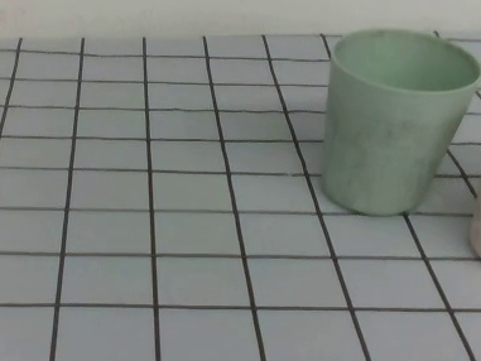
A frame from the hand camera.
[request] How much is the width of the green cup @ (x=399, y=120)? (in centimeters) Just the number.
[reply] 6.2
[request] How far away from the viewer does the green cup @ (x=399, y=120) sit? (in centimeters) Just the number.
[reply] 35.9
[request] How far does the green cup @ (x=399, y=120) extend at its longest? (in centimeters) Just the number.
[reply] 9.7
